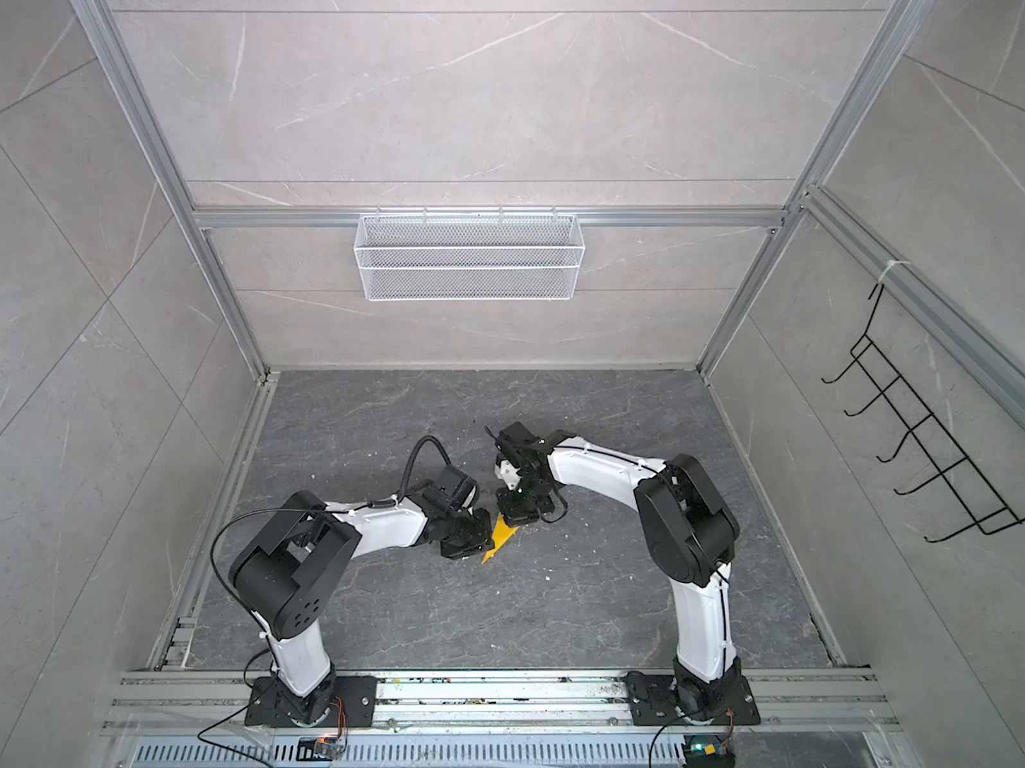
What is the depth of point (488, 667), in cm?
78.6
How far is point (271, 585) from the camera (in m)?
0.47
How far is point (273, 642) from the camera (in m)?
0.54
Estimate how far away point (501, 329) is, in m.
1.18
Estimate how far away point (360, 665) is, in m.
0.79
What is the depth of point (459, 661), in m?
0.79
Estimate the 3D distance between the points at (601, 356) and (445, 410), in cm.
45.9
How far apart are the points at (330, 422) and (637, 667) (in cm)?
80.6
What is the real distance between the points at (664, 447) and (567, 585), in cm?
41.6
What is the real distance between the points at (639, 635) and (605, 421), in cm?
48.1
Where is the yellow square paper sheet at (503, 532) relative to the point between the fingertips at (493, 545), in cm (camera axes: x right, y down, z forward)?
2.1, -1.7, 2.9
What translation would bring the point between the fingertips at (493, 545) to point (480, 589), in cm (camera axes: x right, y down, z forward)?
-2.6, 7.1, -3.8
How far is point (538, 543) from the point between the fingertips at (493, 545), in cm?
9.2
